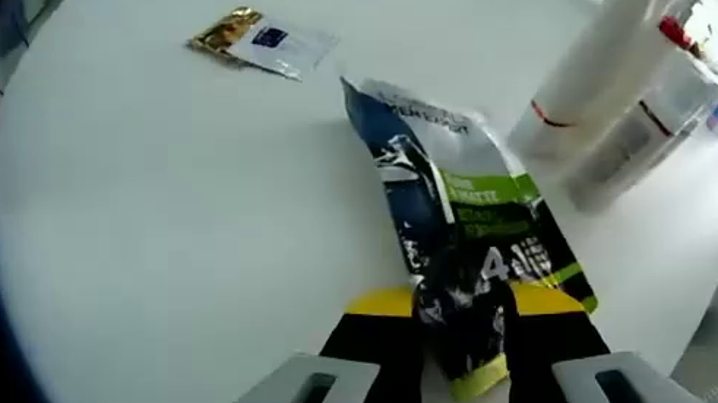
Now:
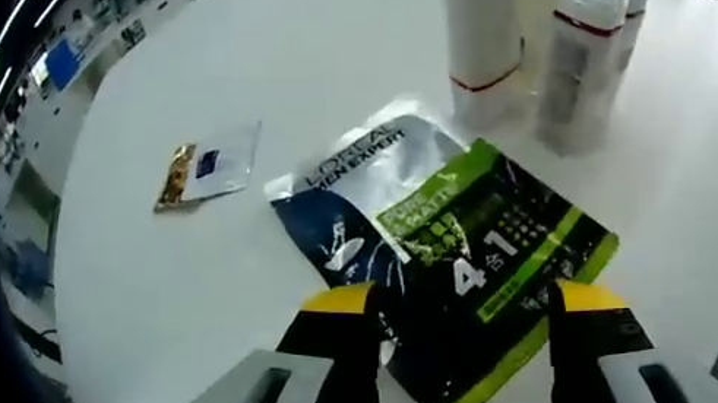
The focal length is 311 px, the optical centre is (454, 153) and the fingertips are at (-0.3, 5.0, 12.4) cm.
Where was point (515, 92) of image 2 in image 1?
[561, 143]
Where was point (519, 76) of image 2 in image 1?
[574, 132]
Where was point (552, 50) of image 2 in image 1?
[622, 125]
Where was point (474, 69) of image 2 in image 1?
[559, 107]
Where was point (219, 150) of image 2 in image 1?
[288, 34]
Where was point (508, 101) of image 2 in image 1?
[560, 147]
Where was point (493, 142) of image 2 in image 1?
[534, 179]
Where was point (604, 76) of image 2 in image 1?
[642, 164]
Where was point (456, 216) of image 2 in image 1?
[494, 218]
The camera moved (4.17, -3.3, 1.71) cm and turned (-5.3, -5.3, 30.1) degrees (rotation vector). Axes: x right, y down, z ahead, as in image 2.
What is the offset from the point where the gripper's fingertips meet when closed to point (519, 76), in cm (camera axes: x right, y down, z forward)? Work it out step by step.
Match in image 1: (574, 132)
Lens distortion: too large to triangulate
Estimated depth ≈ 16.9 cm
Right of the camera ≈ 3.7 cm
Down from the camera ≈ -4.4 cm
From the fingertips = (right, down, depth) − fingertips = (3.7, -4.4, 16.9) − (-0.3, 5.0, 12.4) = (4.0, -9.4, 4.5) cm
If I closed now, would that point be between the fingertips? no
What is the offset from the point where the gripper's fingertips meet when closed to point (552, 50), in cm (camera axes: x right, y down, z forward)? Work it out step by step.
Match in image 1: (622, 125)
Lens distortion: too large to triangulate
Estimated depth ≈ 13.0 cm
Right of the camera ≈ 4.4 cm
Down from the camera ≈ -4.7 cm
From the fingertips = (right, down, depth) − fingertips = (4.4, -4.7, 13.0) − (-0.3, 5.0, 12.4) = (4.7, -9.7, 0.6) cm
If I closed now, would that point be between the fingertips? no
